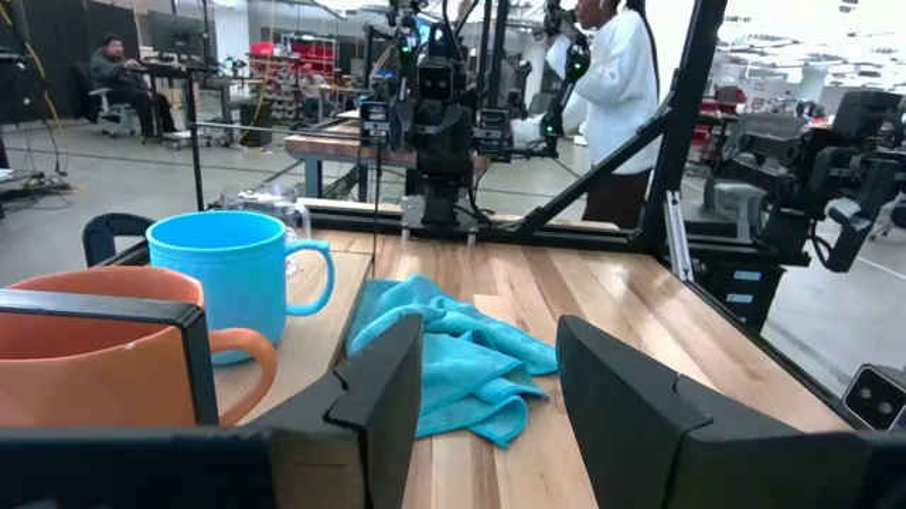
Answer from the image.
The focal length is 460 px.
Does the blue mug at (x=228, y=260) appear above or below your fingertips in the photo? above
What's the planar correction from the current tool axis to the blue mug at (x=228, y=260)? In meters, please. 0.158 m left, then 0.047 m down
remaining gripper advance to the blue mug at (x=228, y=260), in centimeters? 18.1 cm
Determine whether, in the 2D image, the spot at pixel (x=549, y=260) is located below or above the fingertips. above
